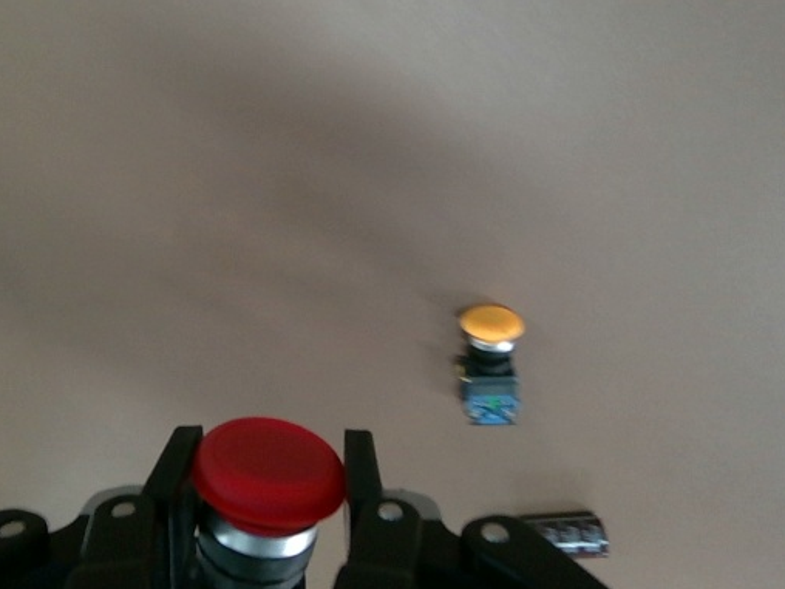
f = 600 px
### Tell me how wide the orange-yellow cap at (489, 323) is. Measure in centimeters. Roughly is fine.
4 centimeters.

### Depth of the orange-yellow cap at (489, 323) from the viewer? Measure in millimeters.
408 millimeters.

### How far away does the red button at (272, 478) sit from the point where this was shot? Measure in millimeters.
142 millimeters.

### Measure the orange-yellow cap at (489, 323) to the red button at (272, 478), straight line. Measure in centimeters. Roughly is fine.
30 centimeters.

